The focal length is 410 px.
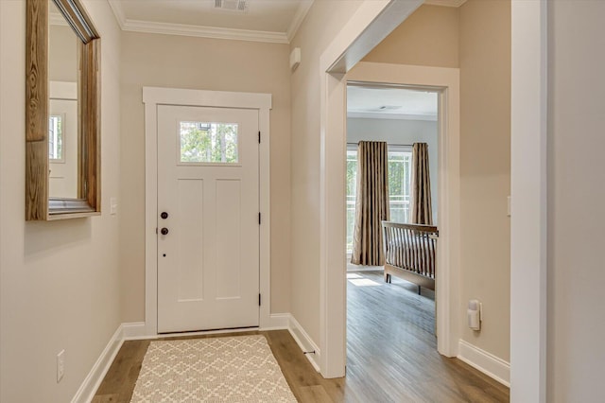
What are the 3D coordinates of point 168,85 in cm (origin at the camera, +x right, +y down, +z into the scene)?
(-118, -102, 360)

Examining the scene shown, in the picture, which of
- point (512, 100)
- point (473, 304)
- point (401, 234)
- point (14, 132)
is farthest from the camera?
point (401, 234)

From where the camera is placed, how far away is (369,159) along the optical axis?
720 centimetres

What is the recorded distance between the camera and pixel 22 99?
1507 mm

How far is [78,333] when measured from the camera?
2211 millimetres

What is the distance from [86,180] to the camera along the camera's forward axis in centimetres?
231

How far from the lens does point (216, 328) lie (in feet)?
12.0

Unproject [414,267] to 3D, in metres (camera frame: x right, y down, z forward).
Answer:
(1.43, 0.84, 5.19)

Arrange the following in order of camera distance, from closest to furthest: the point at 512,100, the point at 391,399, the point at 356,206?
the point at 512,100 < the point at 391,399 < the point at 356,206

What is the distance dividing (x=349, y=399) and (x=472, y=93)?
7.31 feet

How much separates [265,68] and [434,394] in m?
2.99

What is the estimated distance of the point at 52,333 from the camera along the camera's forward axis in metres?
1.82

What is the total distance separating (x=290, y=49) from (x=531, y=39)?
9.96 ft

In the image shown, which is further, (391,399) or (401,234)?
(401,234)

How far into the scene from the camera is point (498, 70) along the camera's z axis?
8.79 feet

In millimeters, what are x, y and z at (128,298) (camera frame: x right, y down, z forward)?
(-1503, 835, 3506)

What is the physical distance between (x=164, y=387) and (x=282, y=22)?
117 inches

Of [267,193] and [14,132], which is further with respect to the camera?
[267,193]

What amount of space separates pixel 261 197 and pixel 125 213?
3.87ft

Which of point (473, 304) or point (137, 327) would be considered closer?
point (473, 304)

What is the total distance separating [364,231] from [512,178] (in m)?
6.05

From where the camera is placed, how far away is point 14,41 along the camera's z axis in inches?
57.0

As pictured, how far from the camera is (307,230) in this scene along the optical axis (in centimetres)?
320
